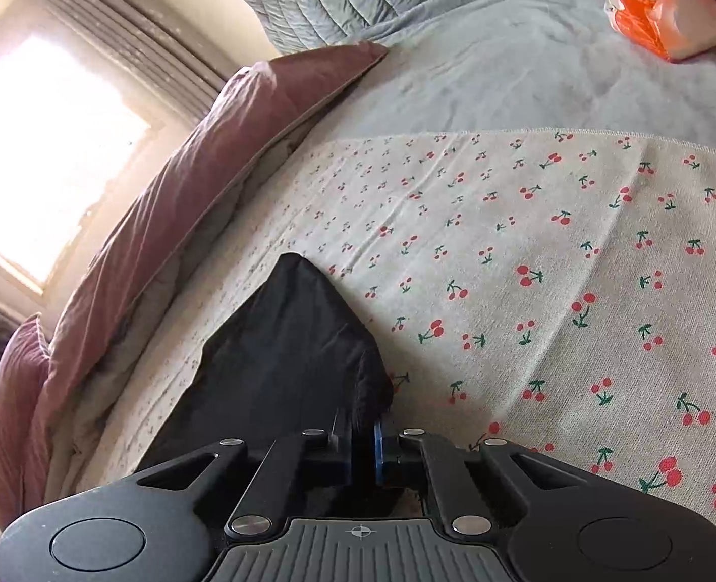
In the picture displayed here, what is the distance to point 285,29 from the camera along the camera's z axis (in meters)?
1.214

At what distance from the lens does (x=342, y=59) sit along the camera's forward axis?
2.460ft

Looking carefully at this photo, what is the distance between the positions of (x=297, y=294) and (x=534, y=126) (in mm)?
249

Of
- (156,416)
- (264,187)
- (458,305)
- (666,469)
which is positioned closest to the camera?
(666,469)

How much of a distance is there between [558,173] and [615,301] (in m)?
0.112

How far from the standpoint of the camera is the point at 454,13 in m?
0.639

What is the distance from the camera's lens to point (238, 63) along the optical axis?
2.042m

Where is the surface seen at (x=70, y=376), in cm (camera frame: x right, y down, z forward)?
(-57.5, 15.4, 58.0)

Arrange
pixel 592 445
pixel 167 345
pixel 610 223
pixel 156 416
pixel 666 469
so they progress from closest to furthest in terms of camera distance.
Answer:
pixel 666 469
pixel 592 445
pixel 610 223
pixel 156 416
pixel 167 345

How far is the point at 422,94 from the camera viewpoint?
46.8cm

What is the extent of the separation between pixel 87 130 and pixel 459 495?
2.696 meters

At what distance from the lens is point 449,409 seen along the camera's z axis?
180 millimetres

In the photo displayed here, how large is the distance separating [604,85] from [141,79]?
2443 mm

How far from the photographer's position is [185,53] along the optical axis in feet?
6.081

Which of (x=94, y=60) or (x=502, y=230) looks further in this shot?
(x=94, y=60)

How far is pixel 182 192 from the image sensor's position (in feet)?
2.196

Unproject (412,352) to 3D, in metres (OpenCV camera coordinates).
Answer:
(0.032, 0.036, 0.220)

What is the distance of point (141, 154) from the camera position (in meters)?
2.021

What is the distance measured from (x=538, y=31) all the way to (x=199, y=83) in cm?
221.2

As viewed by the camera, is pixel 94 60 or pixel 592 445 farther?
pixel 94 60

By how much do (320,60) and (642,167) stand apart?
77.5cm

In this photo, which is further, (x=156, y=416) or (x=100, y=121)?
(x=100, y=121)

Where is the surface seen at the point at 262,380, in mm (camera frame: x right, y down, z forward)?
(-72, 66, 271)
